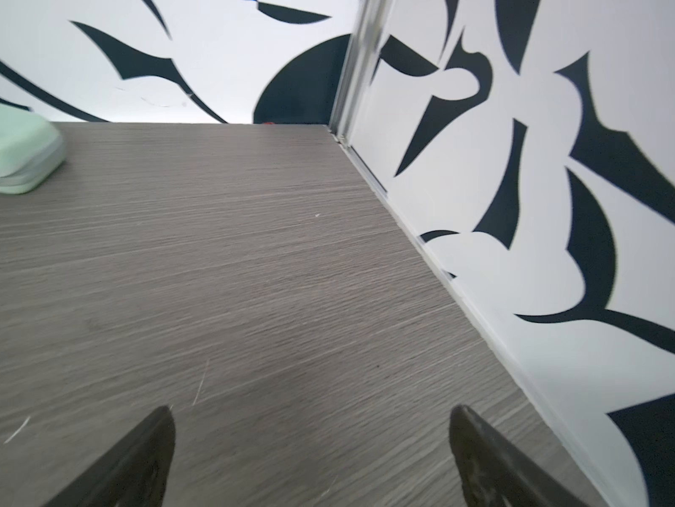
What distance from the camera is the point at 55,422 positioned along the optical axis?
0.14 m

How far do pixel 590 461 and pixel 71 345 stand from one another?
42.1 cm

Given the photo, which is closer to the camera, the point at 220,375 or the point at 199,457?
the point at 199,457

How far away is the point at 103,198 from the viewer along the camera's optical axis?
25.0 cm

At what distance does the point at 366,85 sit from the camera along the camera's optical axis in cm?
44.0

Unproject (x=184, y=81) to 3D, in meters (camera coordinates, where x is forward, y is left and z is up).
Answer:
(0.358, 0.202, 0.211)

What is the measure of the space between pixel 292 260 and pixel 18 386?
0.630ft

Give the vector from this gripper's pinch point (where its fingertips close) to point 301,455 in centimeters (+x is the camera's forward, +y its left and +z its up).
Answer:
(7.4, 1.4, -6.2)

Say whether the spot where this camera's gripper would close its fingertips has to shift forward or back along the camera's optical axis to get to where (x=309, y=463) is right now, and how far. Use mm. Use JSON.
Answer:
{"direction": "forward", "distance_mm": 72}

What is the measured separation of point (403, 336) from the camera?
9.65 inches

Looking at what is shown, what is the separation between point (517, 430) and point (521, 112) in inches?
9.86

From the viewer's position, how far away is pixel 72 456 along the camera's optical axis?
137mm

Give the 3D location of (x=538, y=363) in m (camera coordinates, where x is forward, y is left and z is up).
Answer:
(0.298, -0.198, -0.102)

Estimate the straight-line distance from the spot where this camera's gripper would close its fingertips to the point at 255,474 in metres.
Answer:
0.10

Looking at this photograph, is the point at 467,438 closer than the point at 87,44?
Yes

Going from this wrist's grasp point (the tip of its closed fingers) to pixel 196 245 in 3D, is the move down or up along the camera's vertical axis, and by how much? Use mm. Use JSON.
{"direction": "up", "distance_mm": 57}

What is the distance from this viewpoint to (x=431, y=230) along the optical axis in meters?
0.39

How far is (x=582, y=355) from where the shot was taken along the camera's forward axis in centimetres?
26.4

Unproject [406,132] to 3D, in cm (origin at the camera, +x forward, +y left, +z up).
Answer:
(39.2, -9.2, 15.4)

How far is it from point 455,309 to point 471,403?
0.08 m

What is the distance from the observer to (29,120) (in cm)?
22.6

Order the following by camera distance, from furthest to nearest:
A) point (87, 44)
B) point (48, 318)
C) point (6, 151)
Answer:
point (87, 44)
point (6, 151)
point (48, 318)

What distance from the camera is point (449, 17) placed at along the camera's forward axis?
313mm

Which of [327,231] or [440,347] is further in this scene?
[327,231]

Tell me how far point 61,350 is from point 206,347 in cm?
8.6

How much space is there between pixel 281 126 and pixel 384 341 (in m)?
0.34

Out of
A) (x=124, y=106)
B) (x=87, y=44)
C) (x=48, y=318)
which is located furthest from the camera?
(x=124, y=106)
